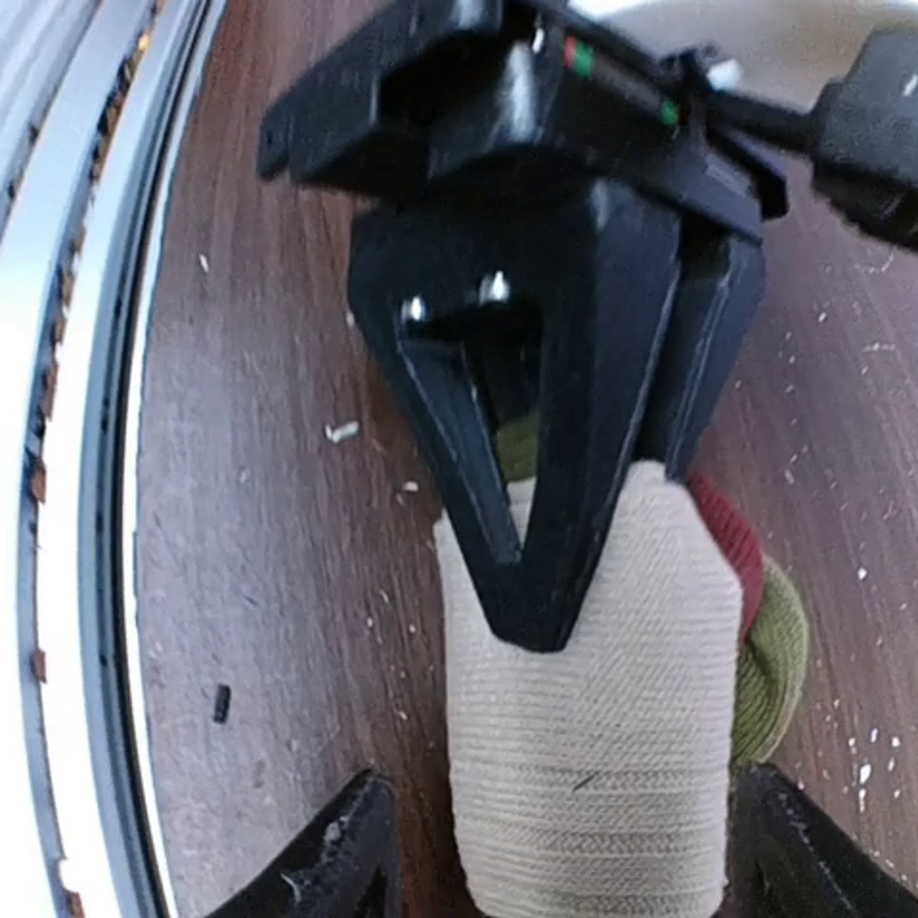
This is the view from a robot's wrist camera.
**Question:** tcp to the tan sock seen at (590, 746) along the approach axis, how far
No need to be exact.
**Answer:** Approx. 0.01 m

